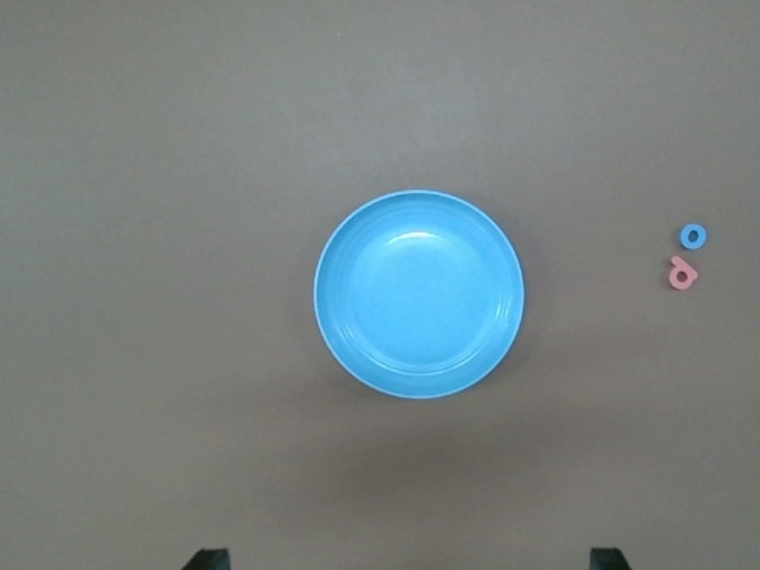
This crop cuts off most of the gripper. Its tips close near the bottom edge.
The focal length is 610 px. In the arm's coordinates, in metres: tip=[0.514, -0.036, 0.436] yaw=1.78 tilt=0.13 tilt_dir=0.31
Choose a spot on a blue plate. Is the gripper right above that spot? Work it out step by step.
Blue plate: pixel (420, 294)
Where the gripper would land: (433, 299)
Gap right in the picture ≈ -0.013 m
Gap up in the picture ≈ 0.006 m
Picture right, in the arm's axes = (cos(yaw), sin(yaw)) = (cos(1.78), sin(1.78)) = (-0.208, 0.978)
Picture up, in the arm's axes = (-sin(yaw), cos(yaw)) = (-0.978, -0.208)
Move = gap right · picture right + gap up · picture up = -0.013 · (-0.208, 0.978) + 0.006 · (-0.978, -0.208) = (-0.003, -0.014) m
New position = tip + move = (0.514, -0.036) + (-0.003, -0.014) = (0.511, -0.050) m
Distance to move = √((-0.003)² + (-0.014)²) = 0.014 m
Lined up (within 0.02 m)? 0.014 < 0.02, so yes
